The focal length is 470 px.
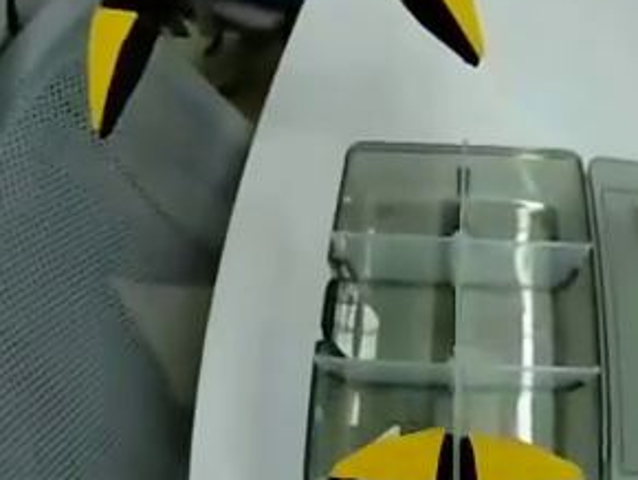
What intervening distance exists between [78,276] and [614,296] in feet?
0.89

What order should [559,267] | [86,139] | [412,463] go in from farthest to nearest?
1. [86,139]
2. [559,267]
3. [412,463]

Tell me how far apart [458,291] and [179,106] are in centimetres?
19.6

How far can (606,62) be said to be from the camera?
265 millimetres

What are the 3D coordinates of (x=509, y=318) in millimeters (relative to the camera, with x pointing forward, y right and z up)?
(212, 91, -39)

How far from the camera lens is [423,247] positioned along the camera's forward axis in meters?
0.19

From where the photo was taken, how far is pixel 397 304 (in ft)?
0.76

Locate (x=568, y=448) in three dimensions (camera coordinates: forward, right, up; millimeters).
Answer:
(172, 106, -96)

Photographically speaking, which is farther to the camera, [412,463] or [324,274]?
[324,274]

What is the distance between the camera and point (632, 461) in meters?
0.14

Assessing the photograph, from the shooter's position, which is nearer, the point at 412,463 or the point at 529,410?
the point at 412,463

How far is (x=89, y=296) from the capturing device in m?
0.24

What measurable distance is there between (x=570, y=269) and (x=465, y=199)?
7.1cm

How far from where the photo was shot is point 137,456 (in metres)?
0.22

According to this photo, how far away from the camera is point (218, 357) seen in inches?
9.63

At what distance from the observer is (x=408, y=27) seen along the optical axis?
0.32m

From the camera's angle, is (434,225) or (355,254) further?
(434,225)

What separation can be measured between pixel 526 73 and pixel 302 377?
23.7cm

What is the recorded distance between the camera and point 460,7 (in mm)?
161

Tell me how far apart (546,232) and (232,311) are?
17.6 centimetres

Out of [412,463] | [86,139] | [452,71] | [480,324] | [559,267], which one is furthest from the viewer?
[452,71]

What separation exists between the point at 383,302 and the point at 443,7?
0.14m

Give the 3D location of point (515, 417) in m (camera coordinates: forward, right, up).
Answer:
(0.191, 0.087, -0.084)
